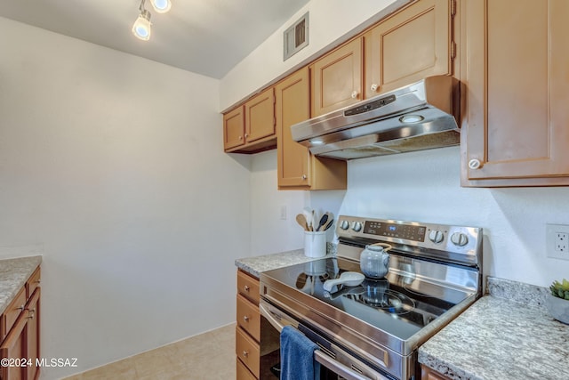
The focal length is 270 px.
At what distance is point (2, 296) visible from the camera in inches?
43.4

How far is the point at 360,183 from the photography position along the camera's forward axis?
1.67 meters

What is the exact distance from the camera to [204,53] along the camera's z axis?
2.12 m

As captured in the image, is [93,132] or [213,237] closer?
[93,132]

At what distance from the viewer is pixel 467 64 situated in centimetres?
93

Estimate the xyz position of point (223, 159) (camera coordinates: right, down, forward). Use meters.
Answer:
(-0.60, -0.30, 2.63)

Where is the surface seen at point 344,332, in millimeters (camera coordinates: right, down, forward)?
(202, 478, 898)

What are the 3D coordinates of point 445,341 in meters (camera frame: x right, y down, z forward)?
(0.46, 0.43, 0.76)

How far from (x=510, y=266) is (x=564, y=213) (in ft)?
0.89

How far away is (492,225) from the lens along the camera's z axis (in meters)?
1.12

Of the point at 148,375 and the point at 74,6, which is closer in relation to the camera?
the point at 74,6

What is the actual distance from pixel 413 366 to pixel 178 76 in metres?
2.57

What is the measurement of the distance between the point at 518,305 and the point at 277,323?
3.11 ft

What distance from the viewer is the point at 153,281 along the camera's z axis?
2256 millimetres

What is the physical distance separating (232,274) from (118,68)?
2042 millimetres

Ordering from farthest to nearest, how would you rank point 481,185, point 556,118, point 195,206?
point 195,206
point 481,185
point 556,118

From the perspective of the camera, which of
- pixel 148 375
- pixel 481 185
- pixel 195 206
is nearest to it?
pixel 481 185

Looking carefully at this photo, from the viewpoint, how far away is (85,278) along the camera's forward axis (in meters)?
1.98

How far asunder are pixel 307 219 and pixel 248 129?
930mm

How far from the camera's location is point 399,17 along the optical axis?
114cm

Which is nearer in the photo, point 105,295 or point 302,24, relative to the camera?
point 302,24

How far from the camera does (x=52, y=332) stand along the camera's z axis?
6.07 feet

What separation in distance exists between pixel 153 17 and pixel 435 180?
6.23 feet
